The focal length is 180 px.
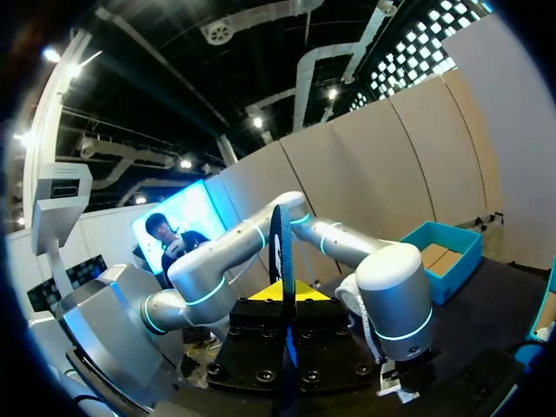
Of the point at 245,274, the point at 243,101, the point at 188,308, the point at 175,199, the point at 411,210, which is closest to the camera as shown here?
the point at 188,308

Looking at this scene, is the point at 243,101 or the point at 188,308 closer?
the point at 188,308

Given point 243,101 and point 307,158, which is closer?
point 307,158

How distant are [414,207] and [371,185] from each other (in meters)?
0.634

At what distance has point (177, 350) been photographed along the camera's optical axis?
15.02 inches

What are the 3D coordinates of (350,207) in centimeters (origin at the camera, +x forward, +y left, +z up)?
(198.6, -67.9, 7.2)

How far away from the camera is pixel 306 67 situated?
339.3 cm

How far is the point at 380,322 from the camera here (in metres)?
0.190

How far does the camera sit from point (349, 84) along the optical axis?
4.496 meters

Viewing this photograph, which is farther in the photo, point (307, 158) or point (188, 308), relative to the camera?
point (307, 158)

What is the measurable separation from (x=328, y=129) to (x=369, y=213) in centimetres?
107.8

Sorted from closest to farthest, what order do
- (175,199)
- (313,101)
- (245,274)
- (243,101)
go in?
1. (175,199)
2. (245,274)
3. (243,101)
4. (313,101)

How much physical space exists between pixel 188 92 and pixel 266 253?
3.992m

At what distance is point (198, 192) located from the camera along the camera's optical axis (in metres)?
1.661

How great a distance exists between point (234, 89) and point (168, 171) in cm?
329.8

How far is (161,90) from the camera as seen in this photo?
2.490 metres

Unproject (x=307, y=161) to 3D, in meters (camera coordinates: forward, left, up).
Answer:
(1.921, -0.191, 0.568)

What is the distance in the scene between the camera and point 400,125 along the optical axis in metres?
1.655

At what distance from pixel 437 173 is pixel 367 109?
3.584ft

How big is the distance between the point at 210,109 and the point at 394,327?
210.72 inches

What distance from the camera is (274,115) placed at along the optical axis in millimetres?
5213

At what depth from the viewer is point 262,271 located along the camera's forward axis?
86.08 inches

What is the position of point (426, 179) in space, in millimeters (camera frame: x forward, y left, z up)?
(1716, -1618, 407)
